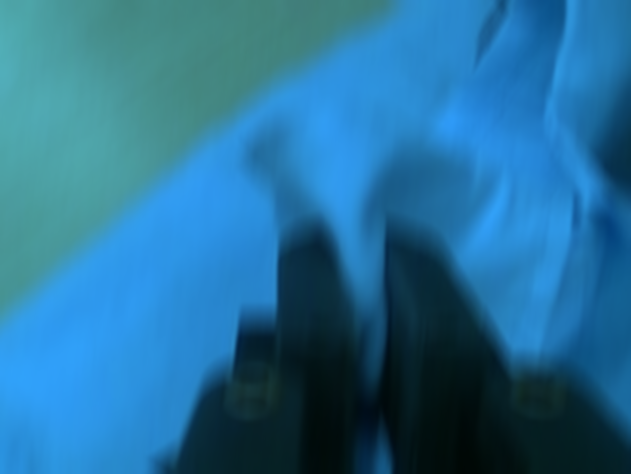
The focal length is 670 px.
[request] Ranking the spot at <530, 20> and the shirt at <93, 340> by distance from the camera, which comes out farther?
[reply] shirt at <93, 340>
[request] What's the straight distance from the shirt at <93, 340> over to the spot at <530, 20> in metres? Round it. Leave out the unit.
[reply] 0.15
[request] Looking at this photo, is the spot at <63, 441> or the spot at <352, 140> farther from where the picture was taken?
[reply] spot at <63, 441>
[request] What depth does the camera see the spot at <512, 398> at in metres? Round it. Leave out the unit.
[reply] 0.07
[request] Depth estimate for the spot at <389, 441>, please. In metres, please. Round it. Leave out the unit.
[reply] 0.09
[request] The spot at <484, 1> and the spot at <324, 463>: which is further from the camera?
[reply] spot at <484, 1>
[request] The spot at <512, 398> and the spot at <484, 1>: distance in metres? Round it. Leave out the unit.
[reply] 0.24
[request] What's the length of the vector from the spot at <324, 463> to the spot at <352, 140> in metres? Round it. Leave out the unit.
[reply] 0.05
